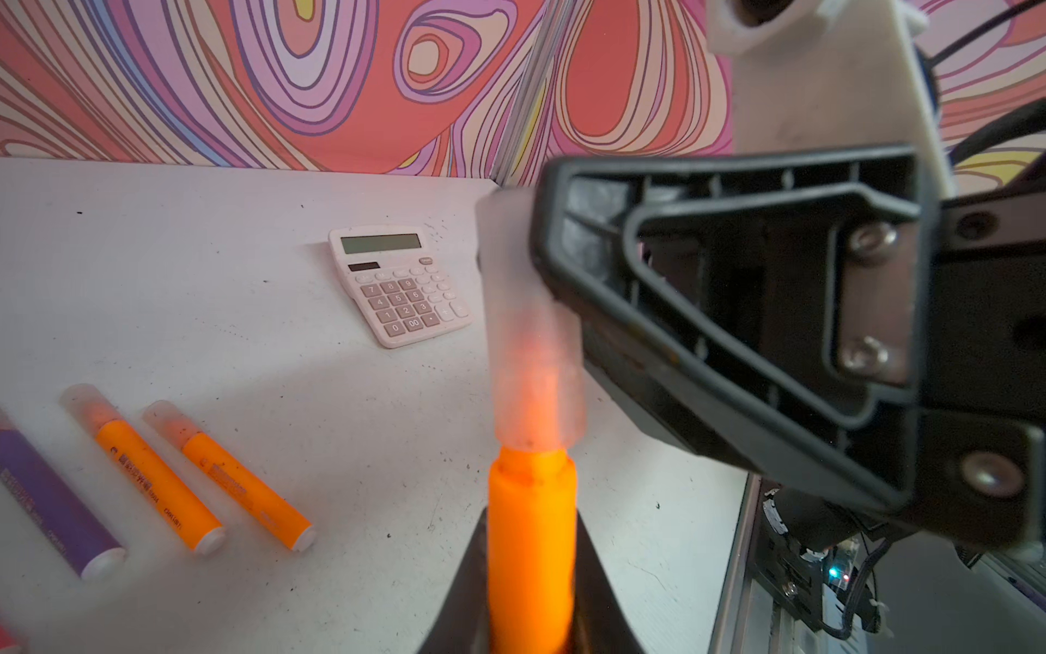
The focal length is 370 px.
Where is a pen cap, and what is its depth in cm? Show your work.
Pixel: (161, 414)
Endpoints: (151, 405), (189, 439)
Apparent span = √((189 − 151)² + (439 − 405)²) = 51 px
Physical span ≈ 3.4 cm
Distance from the camera = focal length × physical span ÷ apparent span = 370 × 3.4 ÷ 51 = 24.7 cm
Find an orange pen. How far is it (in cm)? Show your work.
Pixel: (270, 509)
Endpoints: (152, 404), (310, 545)
Apparent span = √((310 − 152)² + (545 − 404)²) = 212 px
Physical span ≈ 13.7 cm
Distance from the camera = focal length × physical span ÷ apparent span = 370 × 13.7 ÷ 212 = 23.9 cm
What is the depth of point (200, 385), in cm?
26.9
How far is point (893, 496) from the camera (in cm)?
6.8
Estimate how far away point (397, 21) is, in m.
0.558
